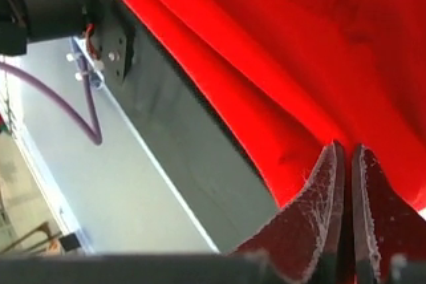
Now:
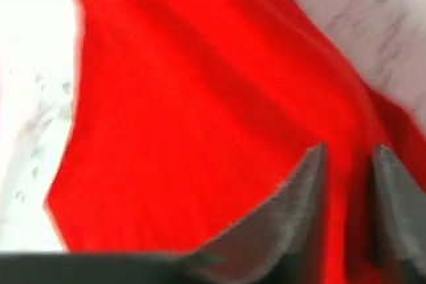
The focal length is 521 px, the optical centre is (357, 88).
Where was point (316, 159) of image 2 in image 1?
on the gripper
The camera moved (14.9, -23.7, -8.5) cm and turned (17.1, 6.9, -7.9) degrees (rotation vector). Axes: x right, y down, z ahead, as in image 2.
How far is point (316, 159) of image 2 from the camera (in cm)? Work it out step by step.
Same point in image 1: it moves with the camera, so can't triangulate
Depth ≈ 13.5 cm
